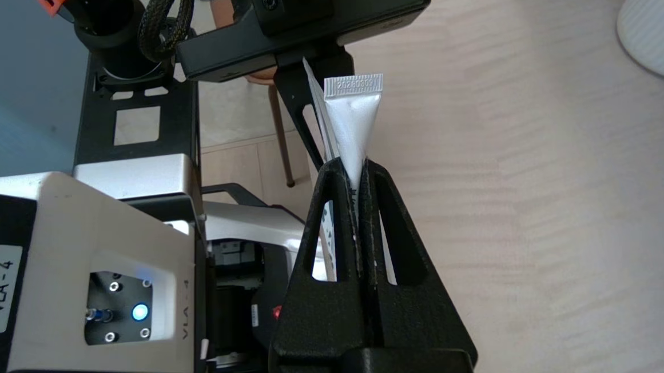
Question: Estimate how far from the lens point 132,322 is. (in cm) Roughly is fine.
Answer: 40 cm

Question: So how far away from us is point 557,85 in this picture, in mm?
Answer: 281 mm

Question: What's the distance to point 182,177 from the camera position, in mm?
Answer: 440 mm

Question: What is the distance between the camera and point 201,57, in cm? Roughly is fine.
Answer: 16 cm

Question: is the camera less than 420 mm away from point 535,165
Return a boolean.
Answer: True

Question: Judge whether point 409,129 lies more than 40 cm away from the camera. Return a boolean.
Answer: False

